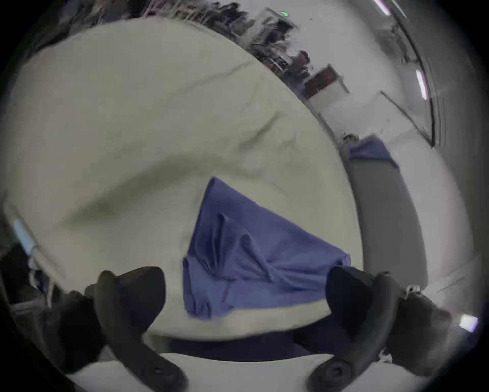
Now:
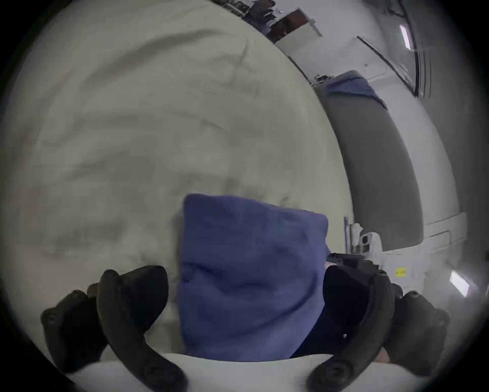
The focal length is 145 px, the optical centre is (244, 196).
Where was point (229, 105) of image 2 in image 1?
[291, 181]
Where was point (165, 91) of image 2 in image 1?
[269, 171]
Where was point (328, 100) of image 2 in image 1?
[350, 165]
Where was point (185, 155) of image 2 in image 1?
[278, 204]
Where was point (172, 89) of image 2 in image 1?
[271, 170]
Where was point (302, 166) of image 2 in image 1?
[323, 219]
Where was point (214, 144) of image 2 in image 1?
[287, 201]
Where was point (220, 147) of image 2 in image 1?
[289, 203]
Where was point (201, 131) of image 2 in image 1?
[282, 194]
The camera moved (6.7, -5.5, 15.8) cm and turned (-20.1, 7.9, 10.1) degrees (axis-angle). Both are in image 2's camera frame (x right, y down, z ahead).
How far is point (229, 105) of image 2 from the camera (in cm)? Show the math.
In image 1: (291, 181)
Lens distortion: too large to triangulate
Depth by eye: about 15.1 cm
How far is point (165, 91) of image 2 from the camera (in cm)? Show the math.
In image 1: (269, 171)
Lens distortion: too large to triangulate
Depth by eye: about 9.7 cm
